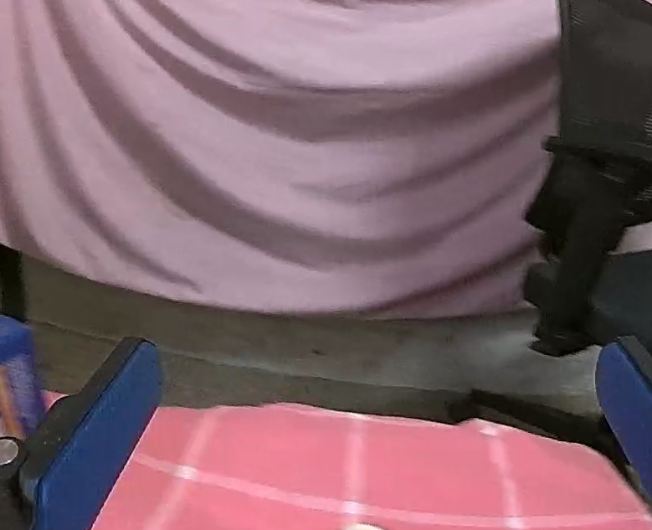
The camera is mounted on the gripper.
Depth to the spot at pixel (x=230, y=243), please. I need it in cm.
It's roughly 105.2 centimeters from the lens.
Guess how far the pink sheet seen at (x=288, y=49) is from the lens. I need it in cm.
Approximately 92.1 centimeters.
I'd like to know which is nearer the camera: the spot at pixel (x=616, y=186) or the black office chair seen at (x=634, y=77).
The spot at pixel (x=616, y=186) is closer to the camera.
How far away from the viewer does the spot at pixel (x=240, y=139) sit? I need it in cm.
98.0 centimeters, roughly.
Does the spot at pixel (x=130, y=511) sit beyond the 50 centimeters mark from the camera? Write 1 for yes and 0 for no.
0
